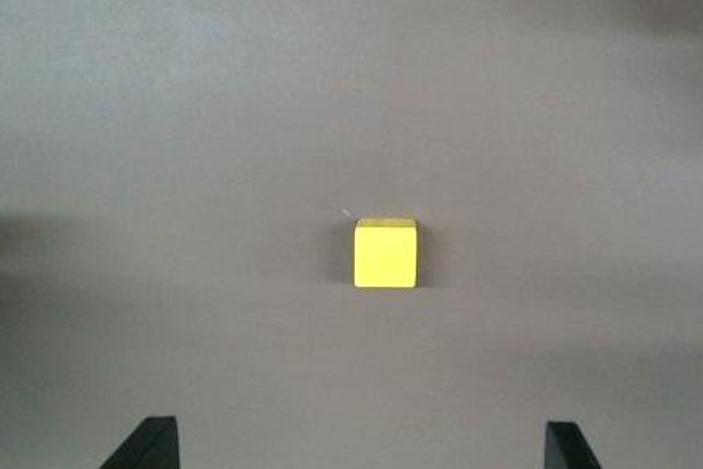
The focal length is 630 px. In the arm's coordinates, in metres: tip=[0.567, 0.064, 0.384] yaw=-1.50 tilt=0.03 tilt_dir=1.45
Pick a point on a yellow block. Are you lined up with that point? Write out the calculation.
Yellow block: at (384, 240)
Spot straight below the gripper: (405, 238)
Gap right in the image ≈ -0.016 m
Gap up in the image ≈ -0.003 m
Image right, in the arm's axes = (cos(yaw), sin(yaw)) = (cos(-1.50), sin(-1.50)) = (0.071, -0.997)
Image up, in the arm's axes = (-sin(yaw), cos(yaw)) = (0.997, 0.071)
Move = gap right * image right + gap up * image up = -0.016 * (0.071, -0.997) + (-0.003) * (0.997, 0.071) = (-0.004, 0.016) m
Goal = tip + move = (0.567, 0.064) + (-0.004, 0.016) = (0.563, 0.080) m
Distance to move = sqrt((-0.004)^2 + 0.016^2) = 0.016 m
Lined up (within 0.02 m)? 0.016 < 0.02, so yes
